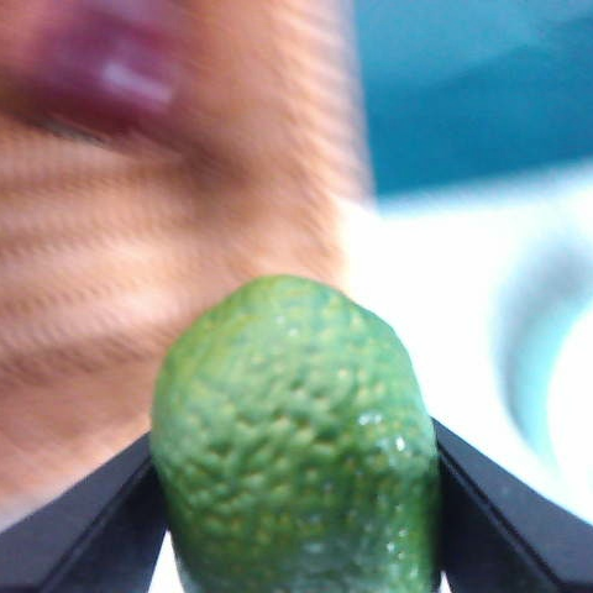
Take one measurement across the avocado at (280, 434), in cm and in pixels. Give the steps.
Physical span ~ 5.0 cm
Endpoints: (151, 434), (435, 434)
Apparent span = 435 - 151 = 284 px
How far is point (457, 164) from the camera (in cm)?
29.0
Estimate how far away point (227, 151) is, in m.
0.239
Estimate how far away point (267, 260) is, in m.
0.237
